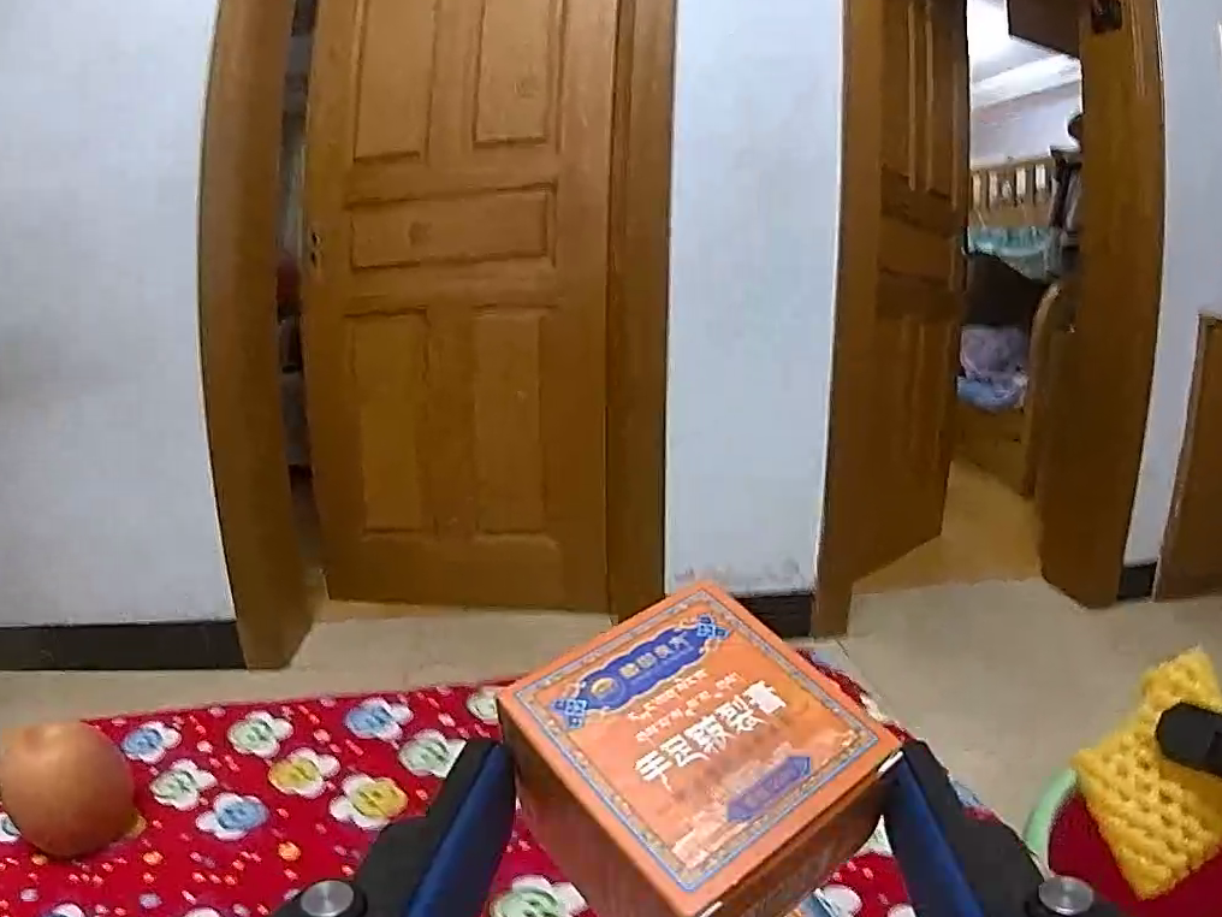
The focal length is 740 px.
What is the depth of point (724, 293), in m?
1.429
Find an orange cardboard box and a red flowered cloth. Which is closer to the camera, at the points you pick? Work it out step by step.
Orange cardboard box: pixel (698, 778), depth: about 9.9 cm
Red flowered cloth: pixel (270, 799), depth: about 30.7 cm
Depths: 9.9 < 30.7
Closer to the camera: orange cardboard box
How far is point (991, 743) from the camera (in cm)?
134.4
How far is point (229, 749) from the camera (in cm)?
33.8
